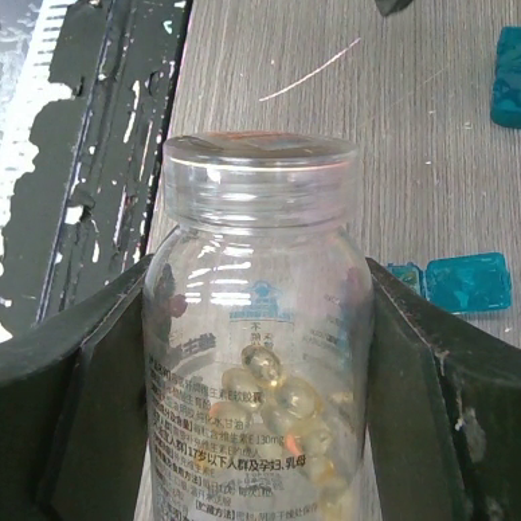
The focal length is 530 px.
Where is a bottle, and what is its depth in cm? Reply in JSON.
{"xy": [257, 306], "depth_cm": 9.5}
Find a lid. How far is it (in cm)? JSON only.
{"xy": [249, 181], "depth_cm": 9.1}
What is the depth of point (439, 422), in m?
0.073
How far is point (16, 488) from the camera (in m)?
0.065
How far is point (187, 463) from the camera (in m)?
0.103
